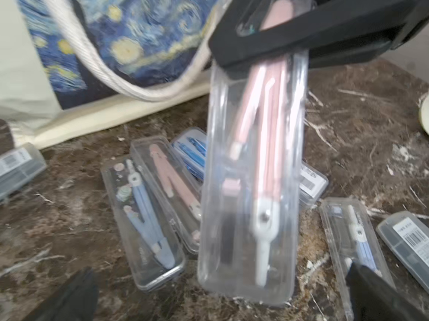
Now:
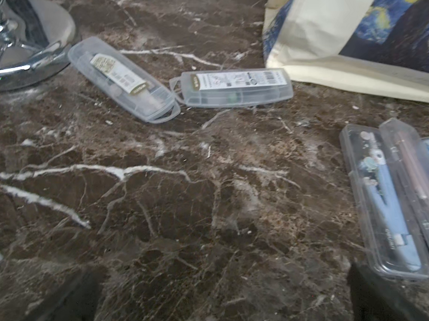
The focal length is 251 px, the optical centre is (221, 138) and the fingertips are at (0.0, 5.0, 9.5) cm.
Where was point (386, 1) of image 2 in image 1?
[53, 59]
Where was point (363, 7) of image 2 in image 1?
[39, 71]
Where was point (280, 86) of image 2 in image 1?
[25, 164]
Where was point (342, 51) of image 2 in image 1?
[63, 106]
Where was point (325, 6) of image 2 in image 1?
[6, 82]
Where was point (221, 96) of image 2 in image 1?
out of view
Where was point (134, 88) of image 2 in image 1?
out of view
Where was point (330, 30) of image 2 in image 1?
[33, 97]
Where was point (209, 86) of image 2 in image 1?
out of view
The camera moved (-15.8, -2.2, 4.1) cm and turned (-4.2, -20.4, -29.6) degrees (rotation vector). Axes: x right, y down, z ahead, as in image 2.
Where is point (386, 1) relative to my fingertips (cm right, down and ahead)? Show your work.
In image 1: (53, 59)
Lens distortion: small
With the camera's turn undone = (53, 59) rotated by (4.2, 20.4, 29.6) degrees = (211, 4)
Disparity in x = 211 - 386 = -175 px
Pixels from centre = 211 - 221 = -10 px
Depth = (focal length * move right - pixels from centre * move ahead) / disparity = (251 * (-15.8) - (-10) * 4.1) / (-175) = (-3965.8 - (-41)) / (-175) = -3924.8 / (-175) = 22.4 cm
Right of the camera: about 14.8 cm
Down from the camera: about -11.5 cm
Offset = (right, down, depth) - fingertips = (14.8, -11.5, 22.4) - (0.0, 5.0, 9.5) = (14.8, -16.5, 12.9) cm
Between the fingers? no
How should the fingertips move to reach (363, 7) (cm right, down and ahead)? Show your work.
In image 1: (39, 71)
Lens distortion: small
With the camera's turn undone = (39, 71) rotated by (4.2, 20.4, 29.6) degrees = (196, 10)
Disparity in x = 196 - 363 = -167 px
Pixels from centre = 196 - 221 = -25 px
Depth = (focal length * move right - pixels from centre * move ahead) / disparity = (251 * (-15.8) - (-25) * 4.1) / (-167) = (-3965.8 - (-102.5)) / (-167) = -3863.3 / (-167) = 23.1 cm
Right of the camera: about 13.1 cm
Down from the camera: about -11.4 cm
Offset = (right, down, depth) - fingertips = (13.1, -11.4, 23.1) - (0.0, 5.0, 9.5) = (13.1, -16.4, 13.6) cm
Between the fingers? no
